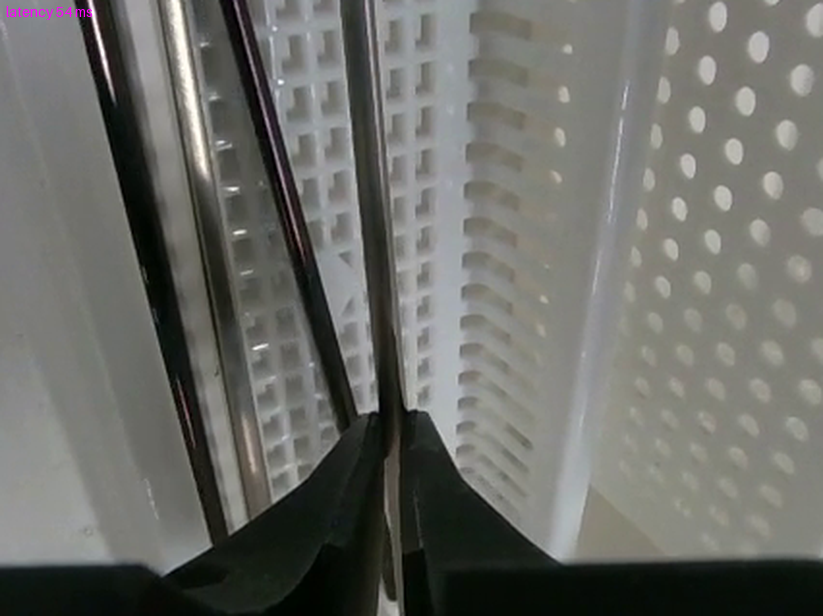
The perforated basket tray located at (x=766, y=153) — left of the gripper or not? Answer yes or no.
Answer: no
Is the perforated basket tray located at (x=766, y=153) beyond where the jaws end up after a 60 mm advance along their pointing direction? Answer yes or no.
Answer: no
